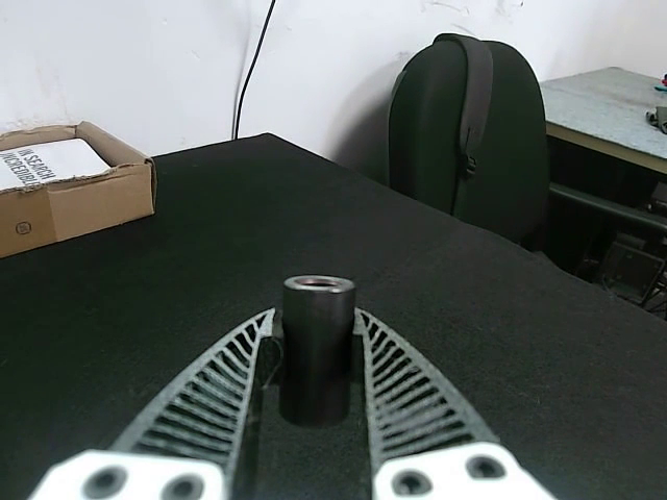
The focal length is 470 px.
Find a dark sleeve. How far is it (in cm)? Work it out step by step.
Position in the image: (316, 360)
Opposite edges: (285, 350), (350, 350)
Size in the image = 350 - 285 = 65 px
Real size: about 1.8 cm
Distance from the camera = focal length * real size / size in the image = 470 * 1.8 / 65 = 13.0 cm
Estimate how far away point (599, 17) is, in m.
2.062
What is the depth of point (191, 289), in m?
0.347
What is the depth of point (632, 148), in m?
1.083
